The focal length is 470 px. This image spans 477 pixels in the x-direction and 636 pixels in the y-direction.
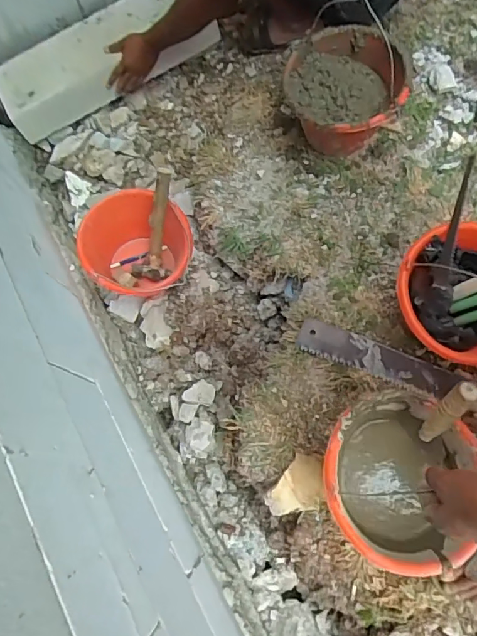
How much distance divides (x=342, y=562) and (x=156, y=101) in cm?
121.2

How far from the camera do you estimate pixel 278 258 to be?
0.989 metres

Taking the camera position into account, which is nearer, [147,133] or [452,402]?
[452,402]

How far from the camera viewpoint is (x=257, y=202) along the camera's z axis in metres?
1.049

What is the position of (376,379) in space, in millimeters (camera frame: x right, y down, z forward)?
(266, 119, 899)

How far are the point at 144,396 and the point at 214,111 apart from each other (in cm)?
76.4

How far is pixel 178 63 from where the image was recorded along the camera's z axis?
4.263ft

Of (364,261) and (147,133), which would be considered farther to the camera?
(147,133)

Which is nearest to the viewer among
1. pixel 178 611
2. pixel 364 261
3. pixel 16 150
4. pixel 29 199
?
pixel 178 611

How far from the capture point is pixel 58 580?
379 mm

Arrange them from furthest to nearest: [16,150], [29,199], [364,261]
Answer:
[16,150] > [29,199] > [364,261]

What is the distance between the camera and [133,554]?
568 millimetres

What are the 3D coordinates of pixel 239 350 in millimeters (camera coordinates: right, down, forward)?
(2, 75, 1068)

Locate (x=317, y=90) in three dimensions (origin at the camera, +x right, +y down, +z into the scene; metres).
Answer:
(0.162, -0.464, 0.953)

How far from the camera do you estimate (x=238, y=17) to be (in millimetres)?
1287

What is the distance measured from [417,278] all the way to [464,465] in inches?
12.96

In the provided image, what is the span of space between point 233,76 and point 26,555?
1210mm

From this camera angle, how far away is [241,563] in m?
0.997

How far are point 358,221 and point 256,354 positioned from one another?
37.6 cm

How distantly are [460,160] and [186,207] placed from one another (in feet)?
2.080

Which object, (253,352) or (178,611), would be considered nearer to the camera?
(178,611)

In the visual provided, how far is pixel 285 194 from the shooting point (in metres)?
1.045

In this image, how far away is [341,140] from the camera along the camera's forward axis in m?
1.020
